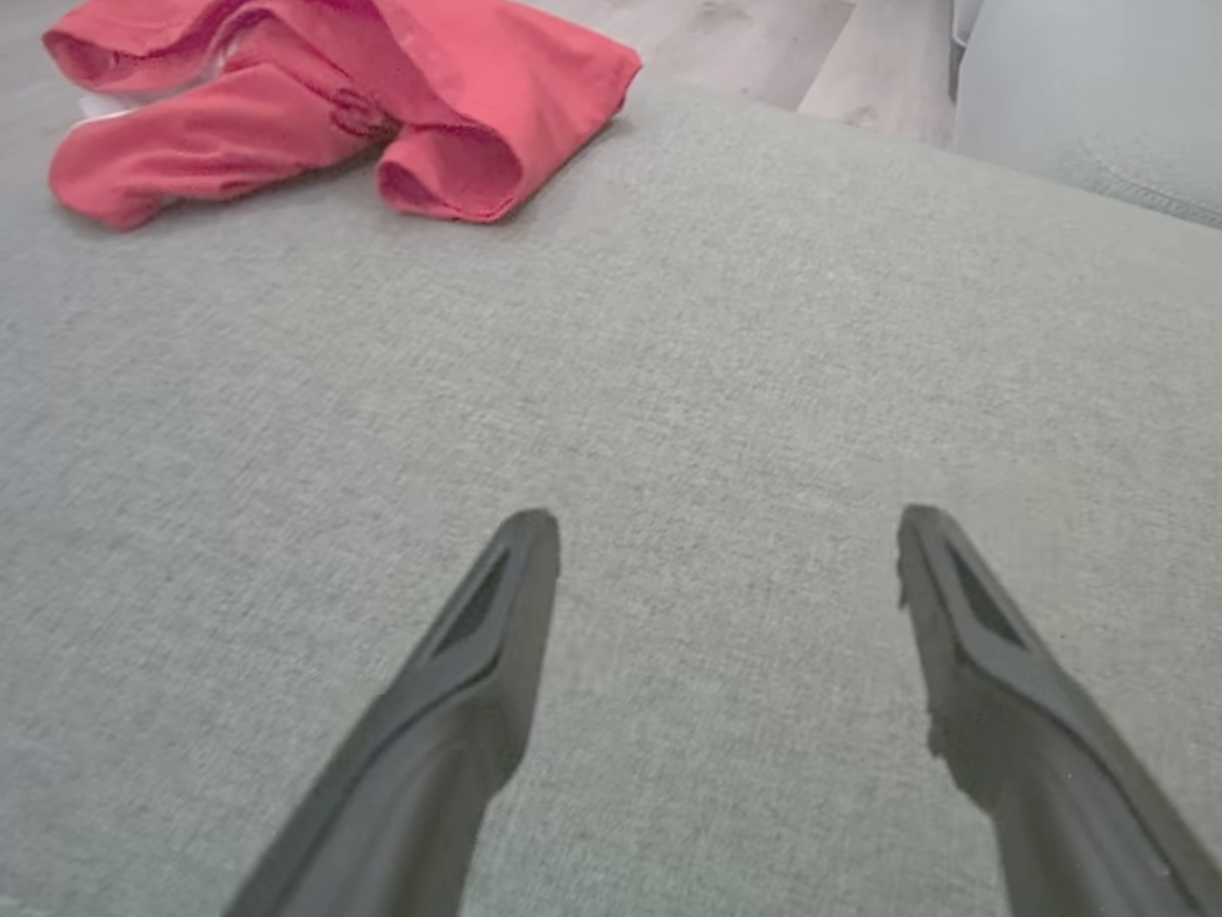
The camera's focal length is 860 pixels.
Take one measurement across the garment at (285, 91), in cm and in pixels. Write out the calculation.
True size ≈ 22.2 cm
Opposite edges: (99, 94), (627, 86)
Size in pixels = √((627 − 99)² + (94 − 86)²) = 528 px
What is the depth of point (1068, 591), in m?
0.224
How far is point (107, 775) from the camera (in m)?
0.167
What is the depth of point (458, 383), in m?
0.241
